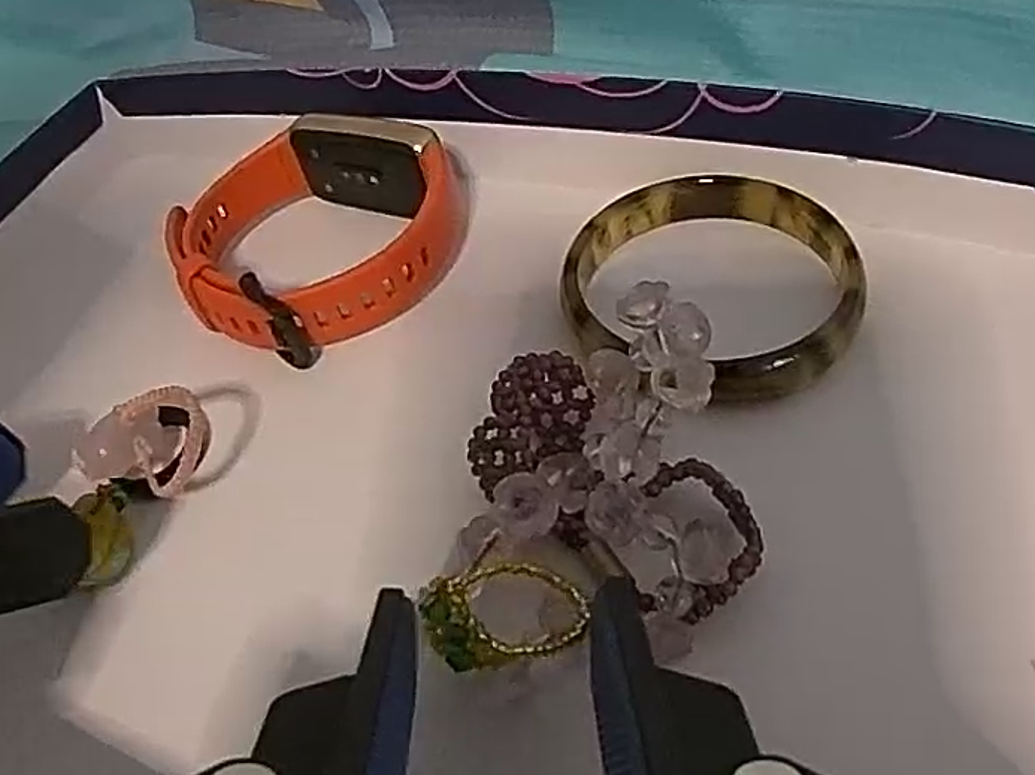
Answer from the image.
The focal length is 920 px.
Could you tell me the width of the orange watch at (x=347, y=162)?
Roughly 66 mm.
